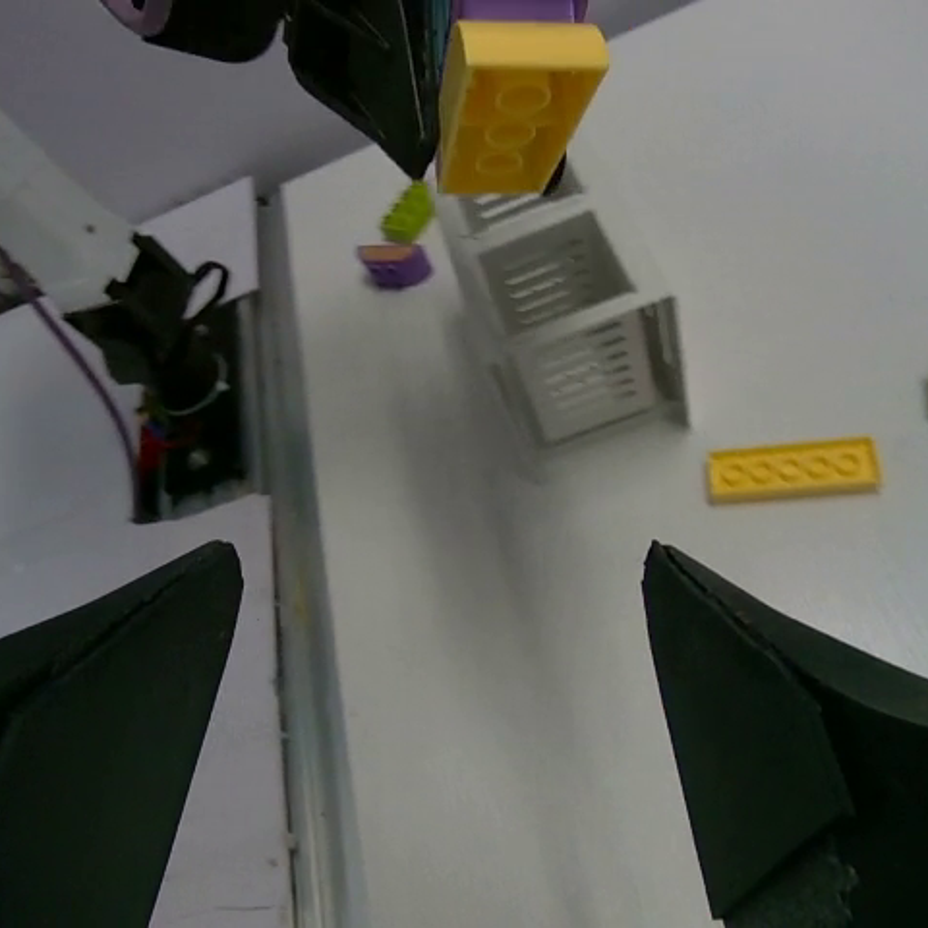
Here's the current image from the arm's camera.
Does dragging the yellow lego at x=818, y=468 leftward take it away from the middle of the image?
no
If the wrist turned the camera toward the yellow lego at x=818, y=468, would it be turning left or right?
right
